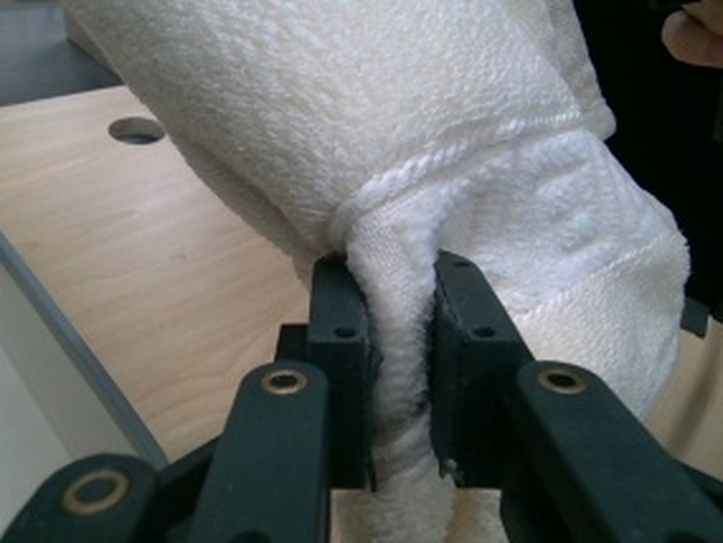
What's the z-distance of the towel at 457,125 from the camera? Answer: Roughly 4.2 inches
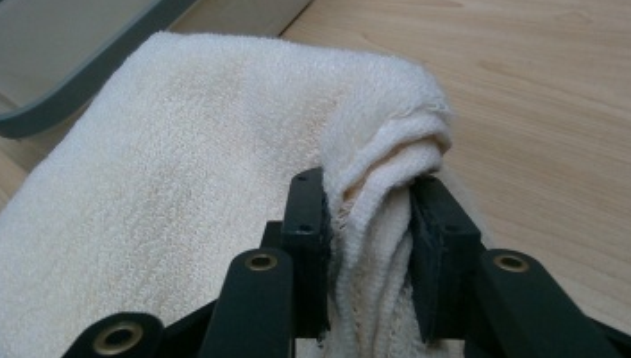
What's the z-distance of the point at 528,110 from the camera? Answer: Roughly 8.6 inches
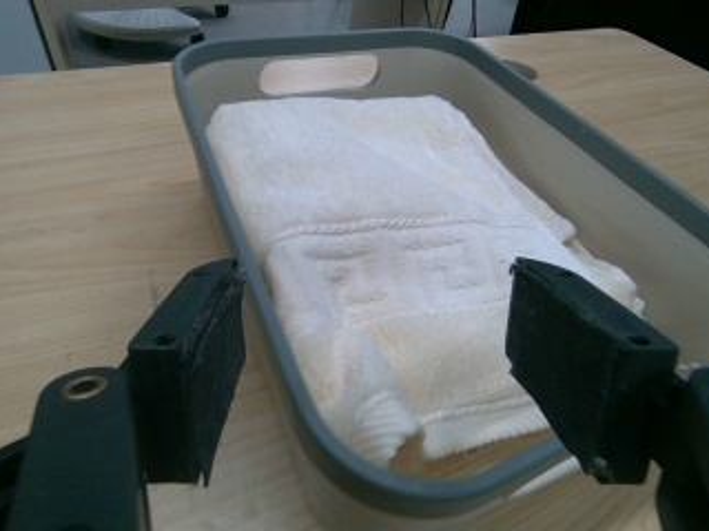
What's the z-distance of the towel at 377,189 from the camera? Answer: Roughly 8.9 inches
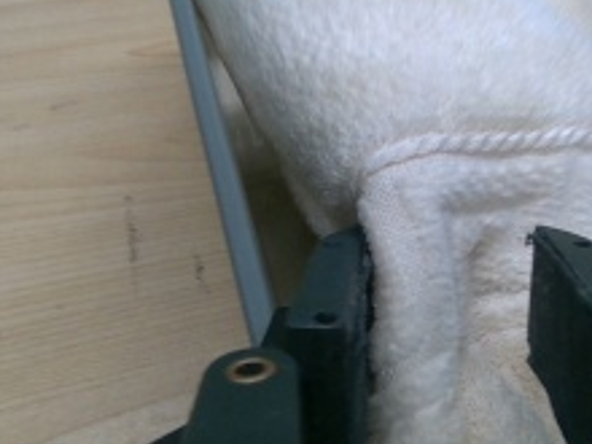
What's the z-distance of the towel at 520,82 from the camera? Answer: Roughly 5.7 inches
